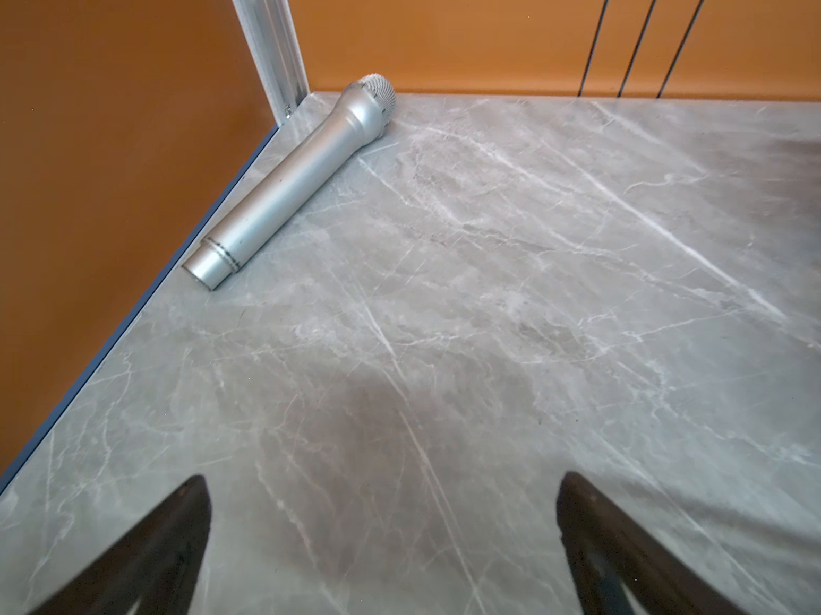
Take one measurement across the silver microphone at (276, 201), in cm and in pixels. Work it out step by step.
Actual size ≈ 22.4 cm
Opposite edges: (201, 281), (390, 83)
Apparent size = √((390 − 201)² + (281 − 83)²) = 274 px
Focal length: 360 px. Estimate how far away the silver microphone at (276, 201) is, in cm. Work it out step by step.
Distance from the camera = focal length × actual size / apparent size = 360 × 22.4 / 274 = 29.4 cm
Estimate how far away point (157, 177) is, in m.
0.296
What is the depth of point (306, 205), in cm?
29.8
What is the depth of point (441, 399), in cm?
19.1
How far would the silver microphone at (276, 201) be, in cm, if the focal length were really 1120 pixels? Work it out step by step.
Distance from the camera = focal length × actual size / apparent size = 1120 × 22.4 / 274 = 91.6 cm
